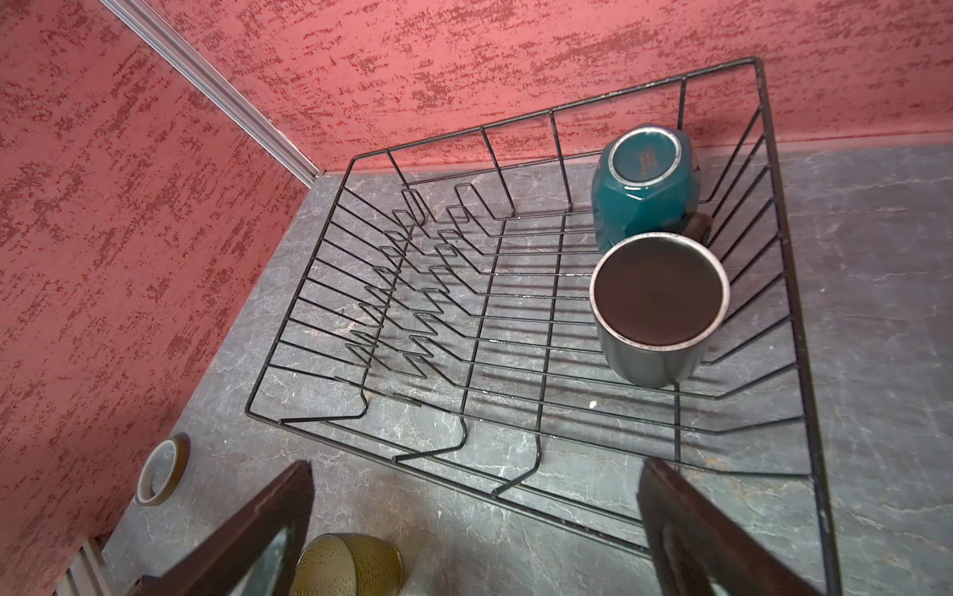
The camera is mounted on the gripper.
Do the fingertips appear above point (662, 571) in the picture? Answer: Yes.
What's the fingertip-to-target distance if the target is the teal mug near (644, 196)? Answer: 21.9 cm, roughly.
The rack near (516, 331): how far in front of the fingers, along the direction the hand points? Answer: 25.7 cm more.
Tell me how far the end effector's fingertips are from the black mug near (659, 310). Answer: 17.4 cm.
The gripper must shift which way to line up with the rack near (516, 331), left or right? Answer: Right.
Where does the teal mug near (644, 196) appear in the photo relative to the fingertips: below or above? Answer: In the photo, the teal mug near (644, 196) is above the fingertips.
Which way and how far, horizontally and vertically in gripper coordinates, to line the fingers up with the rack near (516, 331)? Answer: Shift 5.5 cm to the right and 12.3 cm down.
